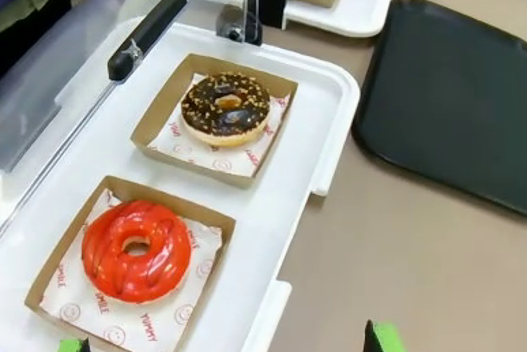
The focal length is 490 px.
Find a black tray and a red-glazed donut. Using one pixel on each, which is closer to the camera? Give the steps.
Black tray: pixel (455, 111), depth: about 53.5 cm
Red-glazed donut: pixel (131, 279), depth: about 39.1 cm
Depths: 39.1 < 53.5
Closer to the camera: red-glazed donut
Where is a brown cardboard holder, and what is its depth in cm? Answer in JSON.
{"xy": [177, 85], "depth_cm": 53.0}
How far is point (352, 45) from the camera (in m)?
0.604
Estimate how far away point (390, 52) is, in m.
0.591
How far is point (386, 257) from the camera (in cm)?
43.7
